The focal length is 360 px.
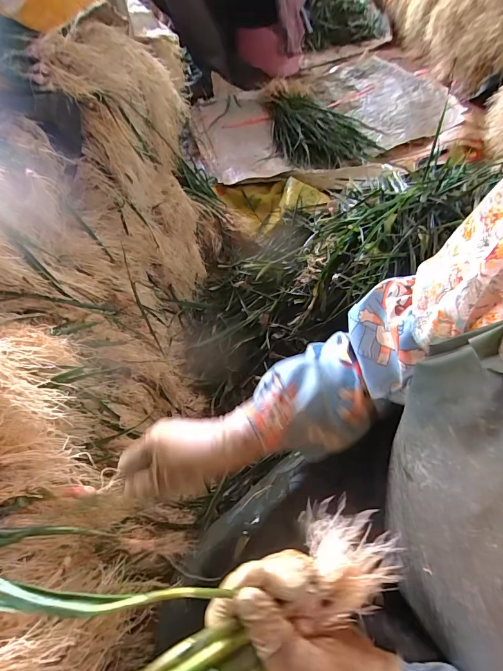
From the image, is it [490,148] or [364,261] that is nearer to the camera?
[364,261]

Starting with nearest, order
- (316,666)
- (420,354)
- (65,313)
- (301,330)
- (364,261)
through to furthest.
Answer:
(316,666) → (420,354) → (65,313) → (364,261) → (301,330)

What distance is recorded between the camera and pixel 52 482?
33.1 cm

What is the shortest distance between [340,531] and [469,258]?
226 millimetres

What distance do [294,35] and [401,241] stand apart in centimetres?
169.5

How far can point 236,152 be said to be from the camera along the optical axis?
51.32 inches

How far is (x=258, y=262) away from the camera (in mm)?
993

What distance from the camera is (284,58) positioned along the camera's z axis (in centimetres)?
175.6

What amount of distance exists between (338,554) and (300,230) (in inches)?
36.57

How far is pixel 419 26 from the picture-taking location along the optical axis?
186.2 centimetres

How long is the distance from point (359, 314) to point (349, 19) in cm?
261.6

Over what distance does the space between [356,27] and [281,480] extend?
8.818ft

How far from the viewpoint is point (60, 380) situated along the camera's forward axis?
0.390 meters

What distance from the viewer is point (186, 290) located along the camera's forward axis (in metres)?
0.956

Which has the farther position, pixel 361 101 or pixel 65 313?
pixel 361 101

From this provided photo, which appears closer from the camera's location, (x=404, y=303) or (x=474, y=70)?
(x=404, y=303)

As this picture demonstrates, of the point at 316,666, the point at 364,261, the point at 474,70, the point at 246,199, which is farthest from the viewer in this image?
the point at 474,70

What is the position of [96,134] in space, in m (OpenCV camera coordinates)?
(-0.267, -0.344, 0.646)

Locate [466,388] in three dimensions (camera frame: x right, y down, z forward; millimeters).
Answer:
(132, 33, 216)

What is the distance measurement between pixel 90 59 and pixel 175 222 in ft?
1.087

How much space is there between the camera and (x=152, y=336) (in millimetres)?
671

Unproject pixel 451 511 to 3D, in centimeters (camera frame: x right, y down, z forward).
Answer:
(12.6, 11.1, 21.9)

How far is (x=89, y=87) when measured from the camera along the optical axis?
618 millimetres
